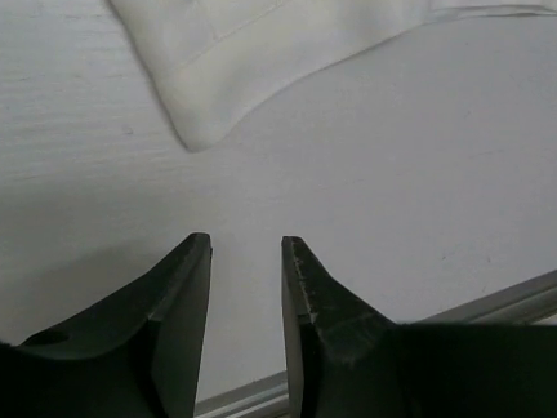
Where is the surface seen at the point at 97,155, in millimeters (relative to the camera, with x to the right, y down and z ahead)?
(-67, -20, 185)

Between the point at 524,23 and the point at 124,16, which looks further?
the point at 524,23

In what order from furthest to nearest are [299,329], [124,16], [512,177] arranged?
[512,177]
[124,16]
[299,329]

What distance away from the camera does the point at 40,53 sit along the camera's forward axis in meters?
0.17

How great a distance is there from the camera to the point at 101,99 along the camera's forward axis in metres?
0.18

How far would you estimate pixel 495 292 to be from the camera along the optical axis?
0.32 m

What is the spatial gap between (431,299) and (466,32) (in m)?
0.15

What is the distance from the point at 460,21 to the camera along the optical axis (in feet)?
0.81

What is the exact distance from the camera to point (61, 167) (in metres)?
0.18

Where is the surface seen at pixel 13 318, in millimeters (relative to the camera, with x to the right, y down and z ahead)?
(-100, 41, 188)

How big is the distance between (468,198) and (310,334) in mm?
234

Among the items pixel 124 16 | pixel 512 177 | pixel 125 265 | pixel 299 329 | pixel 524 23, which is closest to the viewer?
pixel 299 329

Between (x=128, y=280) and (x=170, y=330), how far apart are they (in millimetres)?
124

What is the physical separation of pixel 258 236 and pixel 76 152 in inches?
3.42

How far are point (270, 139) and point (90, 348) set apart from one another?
15.9 centimetres

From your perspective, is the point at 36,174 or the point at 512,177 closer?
the point at 36,174

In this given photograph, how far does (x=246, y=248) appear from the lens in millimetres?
228

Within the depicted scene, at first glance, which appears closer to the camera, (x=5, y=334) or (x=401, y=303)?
(x=5, y=334)

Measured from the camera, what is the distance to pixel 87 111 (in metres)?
0.18

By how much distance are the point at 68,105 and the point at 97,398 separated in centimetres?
14.6

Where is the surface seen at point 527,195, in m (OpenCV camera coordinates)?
(0.152, -0.008, 0.312)

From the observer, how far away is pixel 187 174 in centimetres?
20.4

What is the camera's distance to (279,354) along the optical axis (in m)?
0.26
